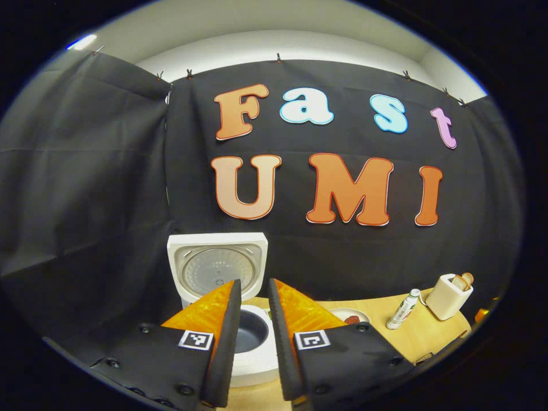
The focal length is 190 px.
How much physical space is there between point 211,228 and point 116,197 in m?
0.492

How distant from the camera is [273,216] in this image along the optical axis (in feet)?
2.494

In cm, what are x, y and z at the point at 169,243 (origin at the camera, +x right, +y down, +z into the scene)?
(-23.2, 9.7, 35.1)

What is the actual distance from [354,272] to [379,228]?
23.8 cm

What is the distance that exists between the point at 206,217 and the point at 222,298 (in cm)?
84.4

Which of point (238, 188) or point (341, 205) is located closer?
point (341, 205)

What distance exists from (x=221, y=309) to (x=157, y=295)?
0.968 metres

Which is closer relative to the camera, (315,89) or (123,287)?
(123,287)

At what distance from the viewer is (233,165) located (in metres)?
0.798

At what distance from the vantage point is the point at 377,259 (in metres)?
0.664

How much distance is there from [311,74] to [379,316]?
1266 mm

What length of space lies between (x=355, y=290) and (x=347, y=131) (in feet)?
2.565

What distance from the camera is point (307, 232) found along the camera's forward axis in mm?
724

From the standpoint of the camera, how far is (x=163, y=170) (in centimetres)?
83.6

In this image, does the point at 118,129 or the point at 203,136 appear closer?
the point at 118,129

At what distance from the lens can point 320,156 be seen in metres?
0.682

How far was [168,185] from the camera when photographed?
868mm

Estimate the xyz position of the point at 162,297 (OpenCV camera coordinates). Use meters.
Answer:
(-0.593, 0.579, 0.740)

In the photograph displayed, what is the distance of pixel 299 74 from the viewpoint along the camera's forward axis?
0.694m

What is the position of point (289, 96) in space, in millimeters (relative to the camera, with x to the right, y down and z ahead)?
(90, -576, 709)

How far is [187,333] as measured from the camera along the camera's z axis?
0.056 meters
